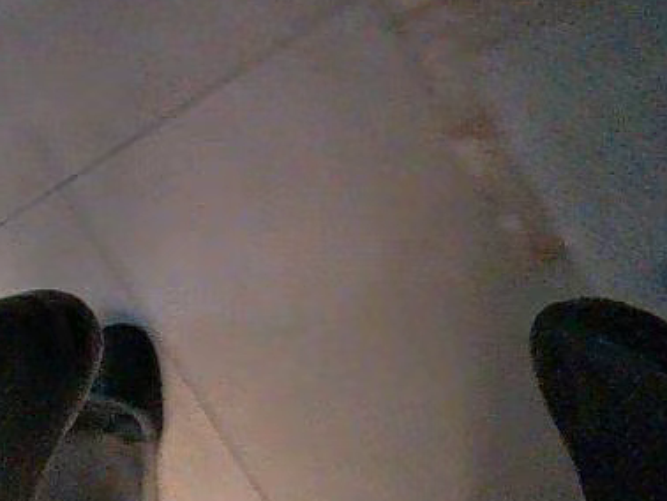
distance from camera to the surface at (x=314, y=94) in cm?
64.9 cm
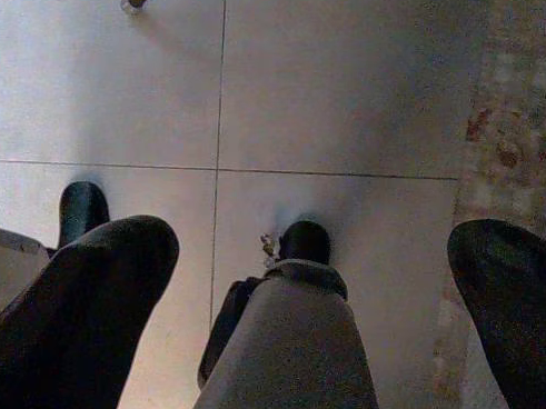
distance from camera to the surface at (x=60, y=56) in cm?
63.7 cm
